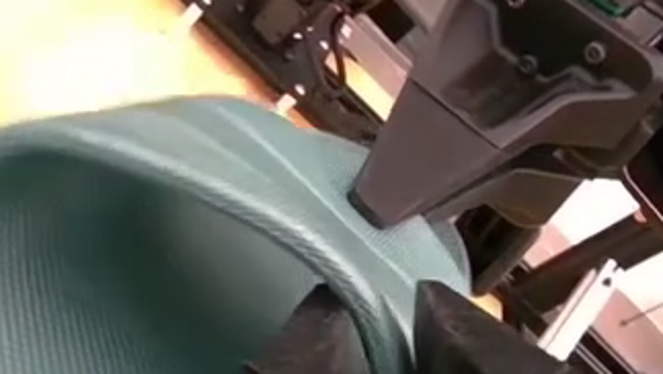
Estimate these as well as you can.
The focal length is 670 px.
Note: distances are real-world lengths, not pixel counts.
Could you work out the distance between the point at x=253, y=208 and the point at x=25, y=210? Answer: 6.2 cm
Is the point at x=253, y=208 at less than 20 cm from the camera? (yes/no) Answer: yes
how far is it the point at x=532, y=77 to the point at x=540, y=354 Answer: 11.1 cm
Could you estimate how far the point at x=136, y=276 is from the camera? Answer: 14.9 cm
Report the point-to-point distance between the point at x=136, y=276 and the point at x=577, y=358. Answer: 64.5 cm
